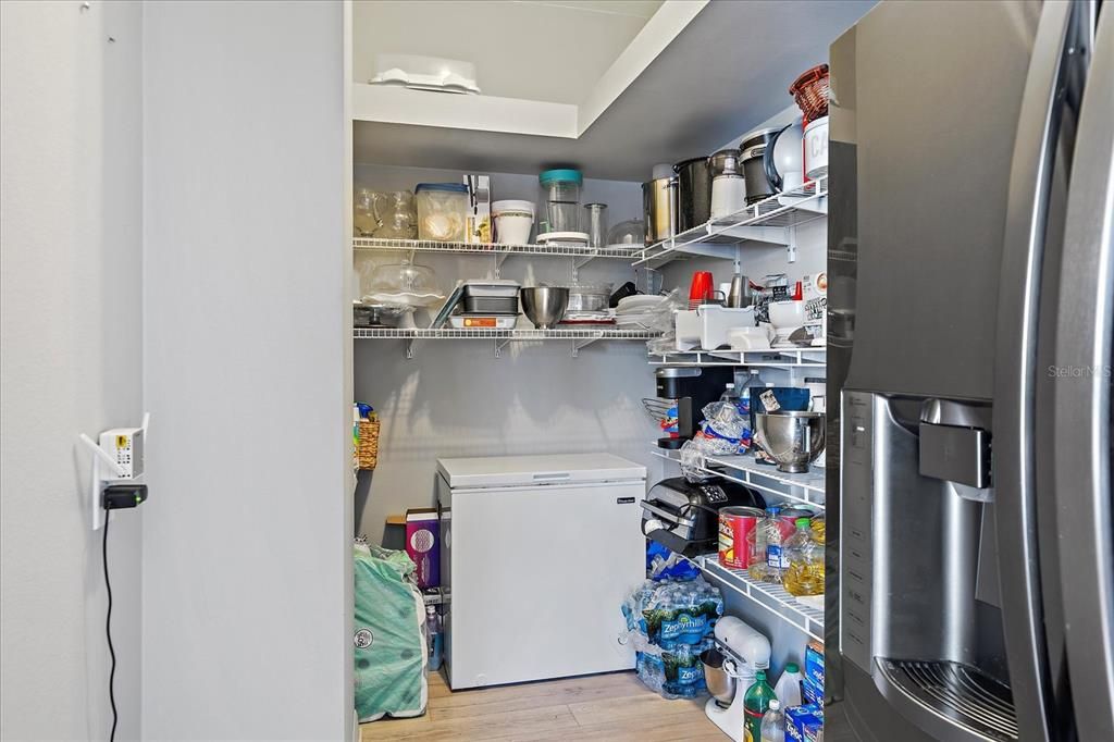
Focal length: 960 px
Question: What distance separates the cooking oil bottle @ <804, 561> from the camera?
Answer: approximately 9.8 ft

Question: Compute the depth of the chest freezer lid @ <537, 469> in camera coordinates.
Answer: approximately 12.9 ft

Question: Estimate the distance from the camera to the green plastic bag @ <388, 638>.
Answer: approximately 11.7 ft

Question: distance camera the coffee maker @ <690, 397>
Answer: approximately 12.2 ft

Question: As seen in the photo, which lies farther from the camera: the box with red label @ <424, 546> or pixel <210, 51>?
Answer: the box with red label @ <424, 546>

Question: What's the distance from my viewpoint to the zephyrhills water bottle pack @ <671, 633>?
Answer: approximately 12.1 ft

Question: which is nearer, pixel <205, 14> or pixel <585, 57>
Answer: pixel <205, 14>

